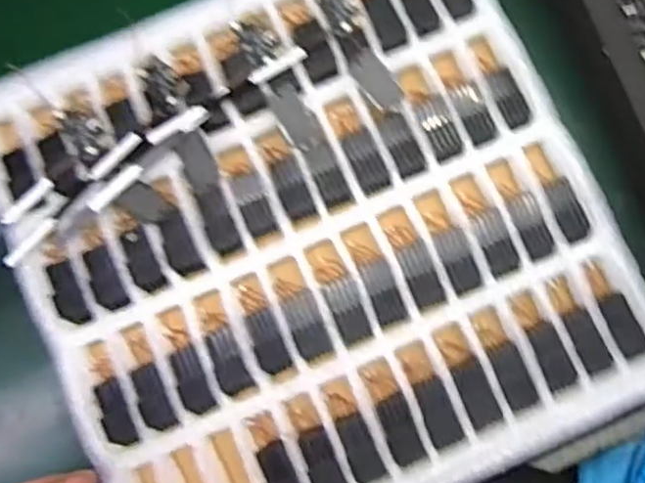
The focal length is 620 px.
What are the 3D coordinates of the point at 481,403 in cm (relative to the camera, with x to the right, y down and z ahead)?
(9.8, 9.8, 37.9)

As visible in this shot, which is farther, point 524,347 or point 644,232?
point 644,232

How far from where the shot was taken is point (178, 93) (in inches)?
15.57

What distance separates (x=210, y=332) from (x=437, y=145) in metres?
0.181

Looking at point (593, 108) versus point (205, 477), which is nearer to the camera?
point (205, 477)

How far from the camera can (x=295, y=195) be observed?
15.28 inches

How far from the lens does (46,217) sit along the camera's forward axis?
401mm

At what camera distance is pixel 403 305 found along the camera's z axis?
14.89 inches

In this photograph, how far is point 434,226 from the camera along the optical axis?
0.388m

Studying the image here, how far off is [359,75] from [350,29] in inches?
1.20

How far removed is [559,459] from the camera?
1.366 ft

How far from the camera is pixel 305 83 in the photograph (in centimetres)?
39.5

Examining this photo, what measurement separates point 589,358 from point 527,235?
0.082 meters

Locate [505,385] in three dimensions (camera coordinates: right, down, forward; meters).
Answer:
(0.112, 0.087, 0.376)

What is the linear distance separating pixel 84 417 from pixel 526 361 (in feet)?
0.869

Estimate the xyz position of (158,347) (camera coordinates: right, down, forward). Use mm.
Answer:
(-97, 63, 390)

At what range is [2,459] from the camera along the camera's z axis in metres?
0.516

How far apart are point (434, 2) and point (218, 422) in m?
0.293

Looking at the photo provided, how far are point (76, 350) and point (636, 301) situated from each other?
0.336 metres

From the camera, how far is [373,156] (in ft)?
1.273
